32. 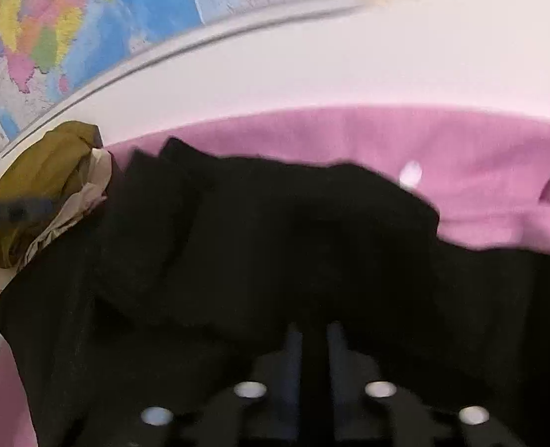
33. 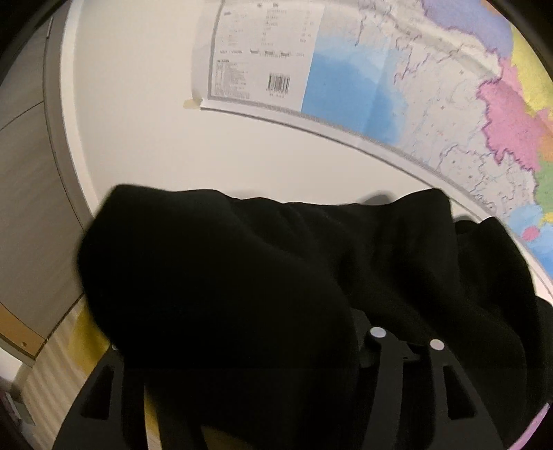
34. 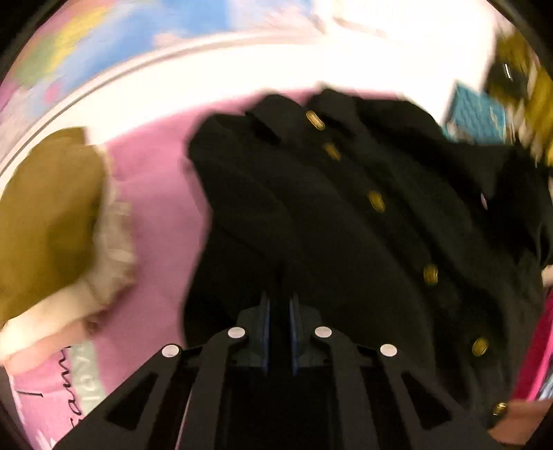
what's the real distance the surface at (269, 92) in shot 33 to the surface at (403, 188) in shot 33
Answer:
185 mm
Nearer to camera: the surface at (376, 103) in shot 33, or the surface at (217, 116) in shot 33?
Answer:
the surface at (376, 103) in shot 33
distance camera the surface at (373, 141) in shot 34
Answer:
212 mm
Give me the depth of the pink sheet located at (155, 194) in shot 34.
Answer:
202 mm
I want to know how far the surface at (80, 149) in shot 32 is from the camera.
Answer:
365 mm
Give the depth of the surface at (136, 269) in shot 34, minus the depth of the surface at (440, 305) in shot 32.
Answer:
28 mm
